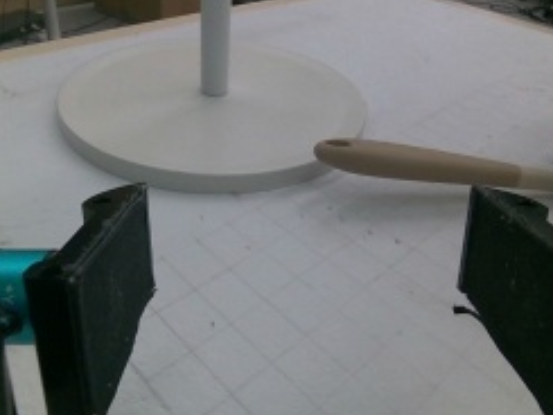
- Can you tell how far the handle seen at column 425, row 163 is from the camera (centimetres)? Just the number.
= 25.9
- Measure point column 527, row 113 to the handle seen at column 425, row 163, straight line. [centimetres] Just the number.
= 17.6
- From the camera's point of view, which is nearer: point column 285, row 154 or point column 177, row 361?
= point column 177, row 361
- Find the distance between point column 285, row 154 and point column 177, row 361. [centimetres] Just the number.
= 14.0
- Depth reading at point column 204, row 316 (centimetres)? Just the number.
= 20.0
